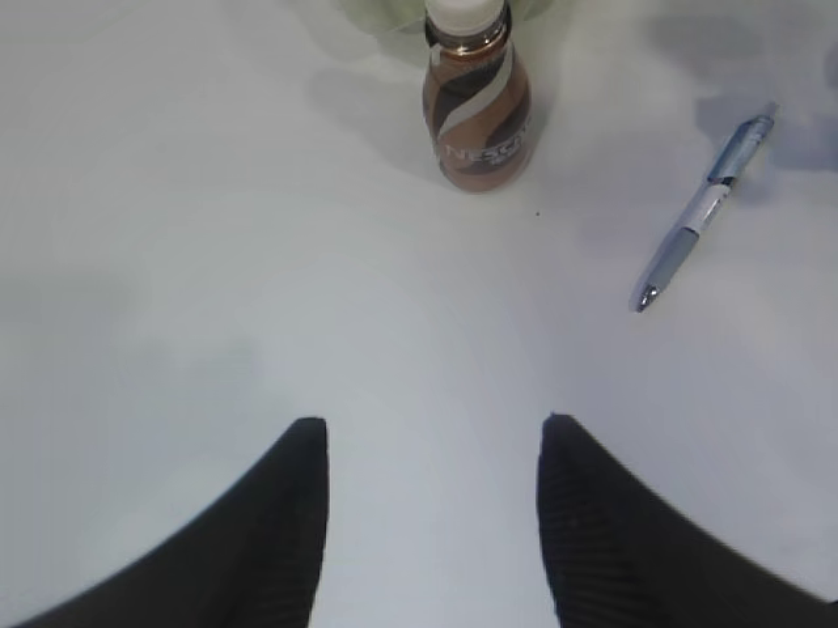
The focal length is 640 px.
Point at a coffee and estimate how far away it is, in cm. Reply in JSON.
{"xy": [478, 110], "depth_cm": 31.0}
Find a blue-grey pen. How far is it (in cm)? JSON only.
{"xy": [701, 211], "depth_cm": 37.4}
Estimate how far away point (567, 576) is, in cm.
10.1
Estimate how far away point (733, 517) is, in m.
0.345
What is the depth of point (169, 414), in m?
0.402
